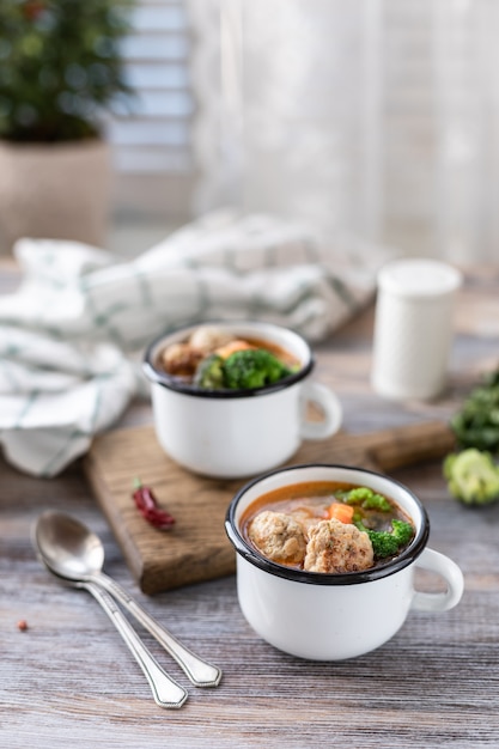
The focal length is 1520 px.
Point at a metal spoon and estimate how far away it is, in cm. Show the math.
Pixel: (132, 640)
Edge pixels: (36, 528), (182, 702)
Span in the image = sqrt((182 - 36)**2 + (702 - 528)**2) = 227 px
True span ~ 11.8 cm
Distance = focal length * true span / span in the image = 1520 * 11.8 / 227 = 79.0 cm
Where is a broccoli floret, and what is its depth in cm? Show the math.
Pixel: (253, 369)
Edge pixels: (224, 371), (290, 370)
Span in the image = sqrt((290 - 224)**2 + (371 - 370)**2) = 66 px
True span ~ 4.0 cm
Distance = focal length * true span / span in the image = 1520 * 4.0 / 66 = 92.1 cm
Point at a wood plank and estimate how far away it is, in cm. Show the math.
Pixel: (213, 497)
Edge pixels: (109, 522), (450, 436)
Span in the image = sqrt((450 - 109)**2 + (522 - 436)**2) = 352 px
True span ~ 21.6 cm
Distance = focal length * true span / span in the image = 1520 * 21.6 / 352 = 93.3 cm
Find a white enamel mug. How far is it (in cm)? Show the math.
Pixel: (335, 596)
Edge pixels: (237, 574), (462, 584)
Span in the image = sqrt((462 - 237)**2 + (584 - 574)**2) = 225 px
True span ~ 11.5 cm
Distance = focal length * true span / span in the image = 1520 * 11.5 / 225 = 77.7 cm
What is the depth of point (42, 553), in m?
0.88
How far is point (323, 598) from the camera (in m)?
0.76
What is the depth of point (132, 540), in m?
0.88
